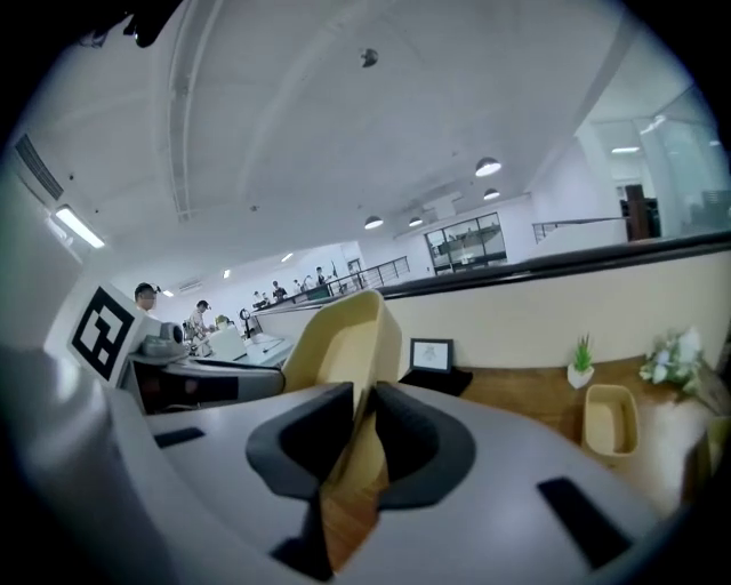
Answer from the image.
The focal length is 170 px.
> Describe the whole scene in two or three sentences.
A gripper with dark fingers holds a pale yellow tray above a wooden desk in a bright, open office, seen through a fisheye lens. On the desk are a small framed picture, a little potted plant, another yellow tray and some pale flowers. People are visible in the background on the left, beneath a white ceiling with hanging lamps.
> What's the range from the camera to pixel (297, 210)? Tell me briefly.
12.2 feet, roughly.
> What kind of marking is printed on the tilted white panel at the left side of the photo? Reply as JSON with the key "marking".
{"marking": "black and white square fiducial marker"}
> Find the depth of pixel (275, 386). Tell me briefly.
Roughly 0.4 feet.
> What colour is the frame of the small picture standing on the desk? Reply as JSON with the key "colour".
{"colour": "black"}
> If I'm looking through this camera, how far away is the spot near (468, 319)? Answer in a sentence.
It's roughly 1.5 feet from the lens.
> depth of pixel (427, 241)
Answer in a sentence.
I'd say 19.7 feet.
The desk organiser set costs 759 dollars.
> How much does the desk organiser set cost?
The desk organiser set costs 759 dollars.
